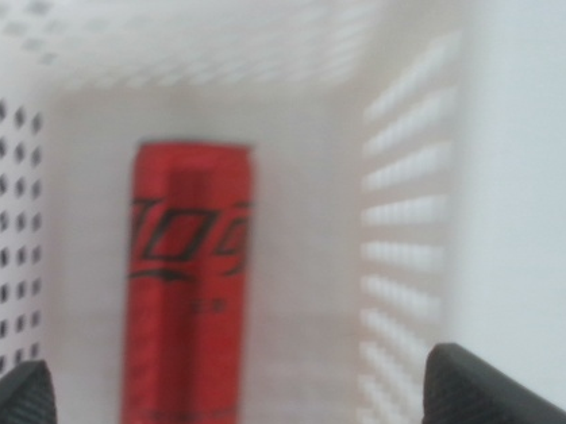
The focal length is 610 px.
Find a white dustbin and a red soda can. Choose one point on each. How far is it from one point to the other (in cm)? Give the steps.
White dustbin: pixel (407, 203), depth ≈ 22.8 cm
Red soda can: pixel (188, 336), depth ≈ 22.6 cm
Offset in the image plane ≈ 9.5 cm
Depth offset = 22.8 − 22.6 = 0.2 cm
Straight-line distance = √(offset in the image plane² + depth offset²) = √(9.5² + 0.2²) = 9.5 cm
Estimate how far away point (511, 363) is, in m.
0.298
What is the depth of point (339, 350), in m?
0.269
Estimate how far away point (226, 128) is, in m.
0.272
